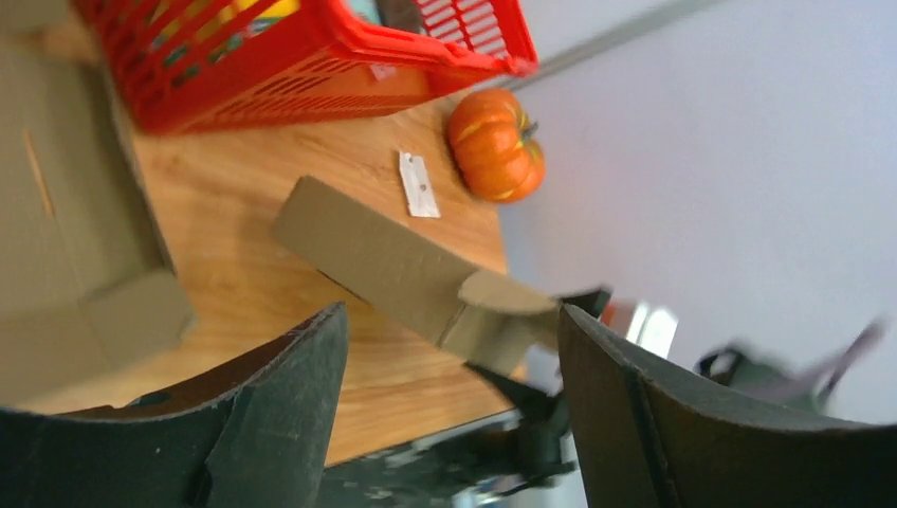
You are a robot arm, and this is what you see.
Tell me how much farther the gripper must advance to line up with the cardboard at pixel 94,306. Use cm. 9.0 cm.
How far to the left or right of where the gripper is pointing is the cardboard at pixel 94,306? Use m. Left 0.251 m.
